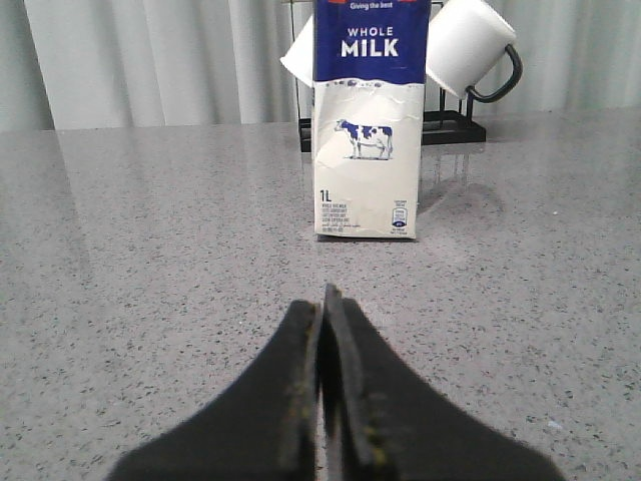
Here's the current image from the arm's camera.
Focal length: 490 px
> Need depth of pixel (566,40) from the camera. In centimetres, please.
about 72 centimetres
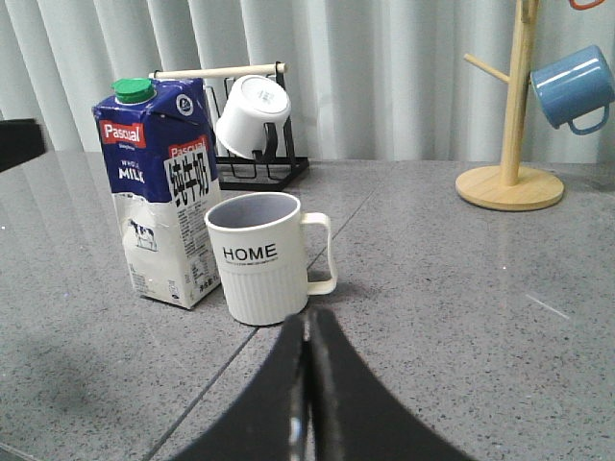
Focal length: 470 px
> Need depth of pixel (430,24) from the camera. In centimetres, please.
about 70 centimetres
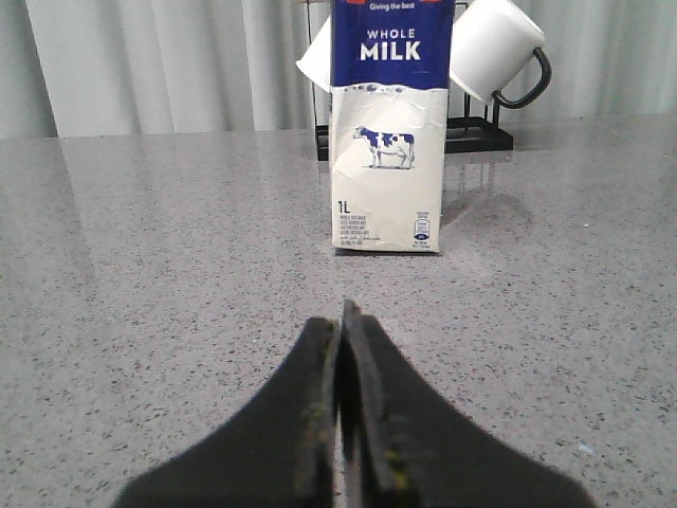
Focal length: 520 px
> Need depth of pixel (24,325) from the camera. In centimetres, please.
about 30 centimetres
